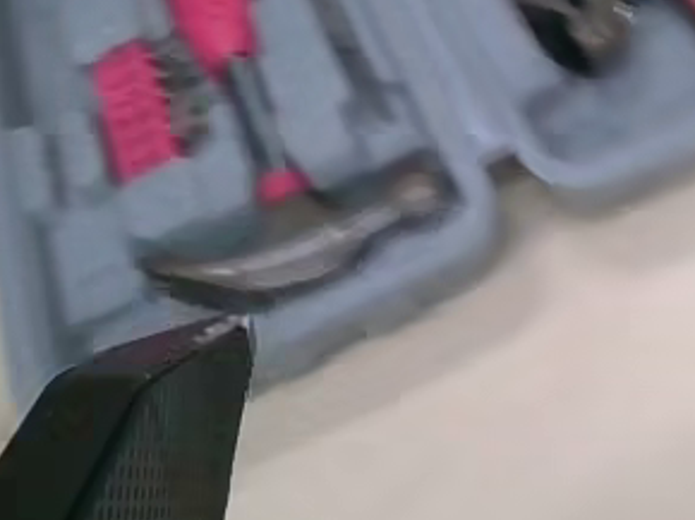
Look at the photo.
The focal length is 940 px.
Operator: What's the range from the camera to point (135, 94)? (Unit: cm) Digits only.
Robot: 27.3
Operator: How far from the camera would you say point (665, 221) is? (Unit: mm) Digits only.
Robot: 214
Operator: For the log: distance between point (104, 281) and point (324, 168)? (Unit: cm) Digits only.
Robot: 6.6
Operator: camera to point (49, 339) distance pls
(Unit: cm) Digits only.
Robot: 24.6
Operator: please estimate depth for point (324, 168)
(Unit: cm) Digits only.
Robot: 23.7
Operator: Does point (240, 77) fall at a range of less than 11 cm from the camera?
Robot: no
